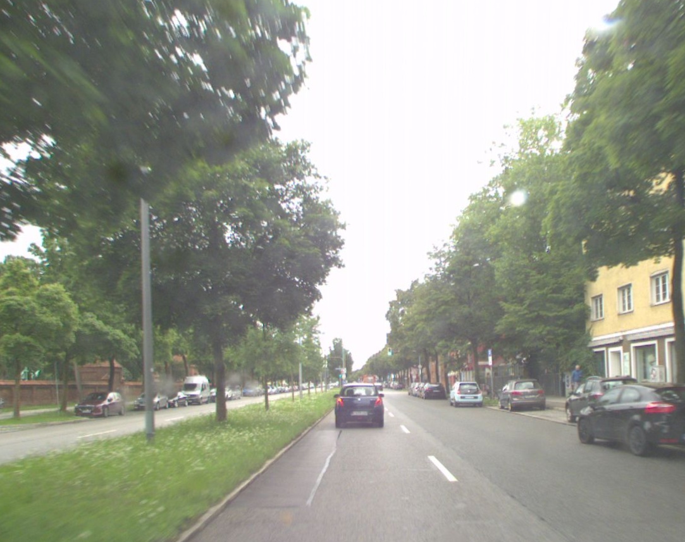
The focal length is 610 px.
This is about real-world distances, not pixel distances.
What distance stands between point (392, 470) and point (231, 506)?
365 cm

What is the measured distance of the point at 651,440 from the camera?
37.1 feet

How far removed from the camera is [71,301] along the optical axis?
37785mm

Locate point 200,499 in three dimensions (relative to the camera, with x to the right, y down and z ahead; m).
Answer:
(-1.65, 2.61, 6.84)

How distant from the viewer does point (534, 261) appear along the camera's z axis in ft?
143

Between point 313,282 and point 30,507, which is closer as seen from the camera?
point 30,507

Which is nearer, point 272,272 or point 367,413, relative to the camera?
point 272,272

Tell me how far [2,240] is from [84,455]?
393cm

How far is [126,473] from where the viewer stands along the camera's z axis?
8506 millimetres

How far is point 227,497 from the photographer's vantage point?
7283 mm

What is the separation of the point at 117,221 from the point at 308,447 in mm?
6963

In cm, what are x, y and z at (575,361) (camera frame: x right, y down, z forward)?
(1393, 529, 3582)

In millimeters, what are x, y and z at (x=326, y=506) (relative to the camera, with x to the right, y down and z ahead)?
(-191, 2761, 6975)

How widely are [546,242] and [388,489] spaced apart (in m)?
10.6

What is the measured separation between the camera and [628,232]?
16.8m

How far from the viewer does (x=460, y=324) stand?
43.2 m

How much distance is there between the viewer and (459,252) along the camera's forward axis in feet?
141

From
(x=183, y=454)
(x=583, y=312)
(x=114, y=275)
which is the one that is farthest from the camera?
(x=583, y=312)

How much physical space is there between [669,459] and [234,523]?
854cm

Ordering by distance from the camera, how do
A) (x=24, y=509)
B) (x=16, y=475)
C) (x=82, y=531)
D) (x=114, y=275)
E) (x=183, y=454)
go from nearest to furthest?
(x=82, y=531), (x=24, y=509), (x=16, y=475), (x=183, y=454), (x=114, y=275)

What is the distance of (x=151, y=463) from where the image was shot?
8695mm

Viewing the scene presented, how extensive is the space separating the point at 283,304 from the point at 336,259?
77.1 inches

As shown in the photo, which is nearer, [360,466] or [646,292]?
[360,466]
